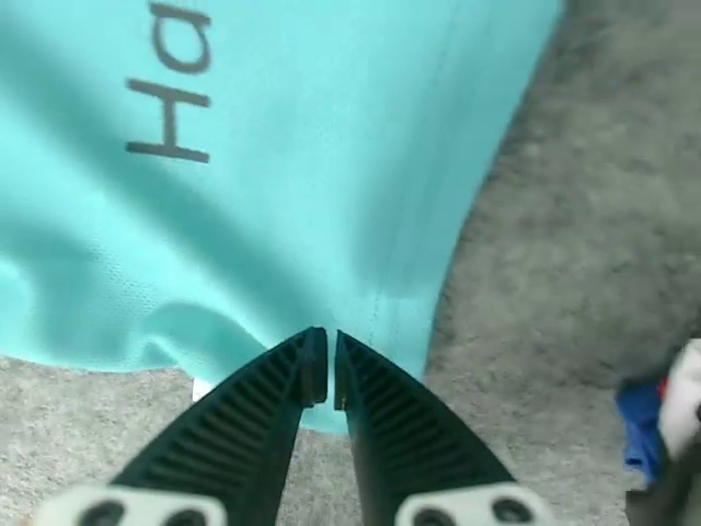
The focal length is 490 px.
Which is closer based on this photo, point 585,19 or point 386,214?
point 585,19

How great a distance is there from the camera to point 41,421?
20.3 centimetres

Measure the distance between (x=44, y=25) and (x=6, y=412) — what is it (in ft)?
0.55

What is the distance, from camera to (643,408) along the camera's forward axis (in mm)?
159

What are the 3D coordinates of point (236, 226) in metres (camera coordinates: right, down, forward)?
(-0.034, -0.010, 0.133)

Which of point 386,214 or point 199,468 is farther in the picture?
point 386,214

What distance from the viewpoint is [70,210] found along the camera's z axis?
0.13 metres

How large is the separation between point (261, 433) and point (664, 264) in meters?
0.11

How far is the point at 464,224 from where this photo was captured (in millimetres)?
131

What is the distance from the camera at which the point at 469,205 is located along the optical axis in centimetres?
12.8

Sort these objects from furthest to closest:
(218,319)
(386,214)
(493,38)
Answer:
1. (218,319)
2. (386,214)
3. (493,38)

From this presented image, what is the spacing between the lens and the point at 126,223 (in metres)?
0.13

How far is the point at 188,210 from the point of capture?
131 mm

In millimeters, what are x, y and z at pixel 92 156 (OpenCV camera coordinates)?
(-67, -27, 123)

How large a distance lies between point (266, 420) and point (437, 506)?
38 mm

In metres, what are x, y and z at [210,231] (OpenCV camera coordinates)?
(-0.041, -0.009, 0.134)

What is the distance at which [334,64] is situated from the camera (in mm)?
108

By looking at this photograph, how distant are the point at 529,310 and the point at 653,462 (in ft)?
0.23

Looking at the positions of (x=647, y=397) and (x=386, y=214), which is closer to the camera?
(x=386, y=214)

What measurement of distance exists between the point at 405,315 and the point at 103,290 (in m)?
0.09

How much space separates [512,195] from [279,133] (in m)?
0.06

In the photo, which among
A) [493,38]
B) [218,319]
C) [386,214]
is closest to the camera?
[493,38]

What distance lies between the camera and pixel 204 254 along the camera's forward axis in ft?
0.45
